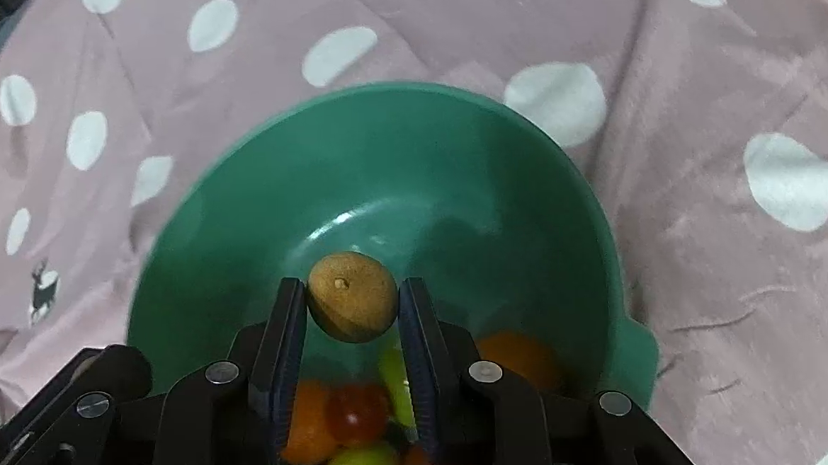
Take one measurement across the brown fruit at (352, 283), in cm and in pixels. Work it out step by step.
True size: about 2.6 cm
Edges: (352, 251), (352, 342)
Size in the image = 342 - 251 = 91 px
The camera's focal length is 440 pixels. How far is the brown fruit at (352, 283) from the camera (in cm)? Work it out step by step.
Depth = focal length * true size / size in the image = 440 * 2.6 / 91 = 12.6 cm
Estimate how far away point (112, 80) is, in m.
0.442
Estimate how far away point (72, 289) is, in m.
0.333
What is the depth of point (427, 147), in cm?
20.2
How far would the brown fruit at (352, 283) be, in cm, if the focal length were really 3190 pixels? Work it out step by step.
Depth = focal length * true size / size in the image = 3190 * 2.6 / 91 = 91.1 cm
